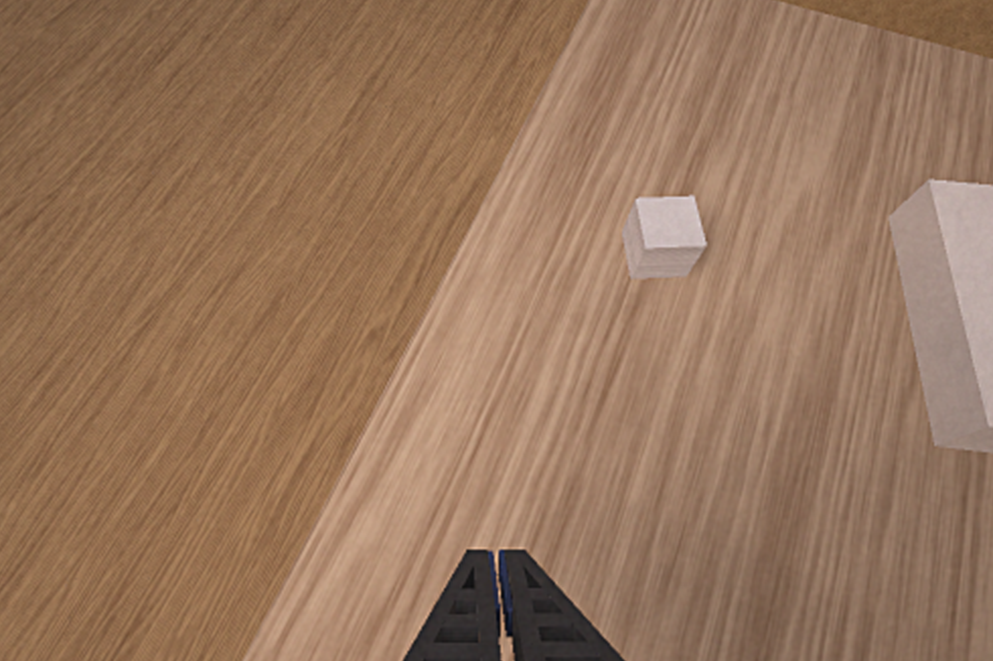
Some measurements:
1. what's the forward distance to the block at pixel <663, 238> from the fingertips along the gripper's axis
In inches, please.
About 5.6 inches, forward only.
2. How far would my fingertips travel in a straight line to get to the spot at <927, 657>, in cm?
Approximately 19.1 centimetres.
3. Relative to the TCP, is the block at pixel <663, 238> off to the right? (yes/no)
yes
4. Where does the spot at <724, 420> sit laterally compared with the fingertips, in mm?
104 millimetres right, approximately.
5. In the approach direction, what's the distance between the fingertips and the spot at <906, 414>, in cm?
Around 11.9 centimetres forward.
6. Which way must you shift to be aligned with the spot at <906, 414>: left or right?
right
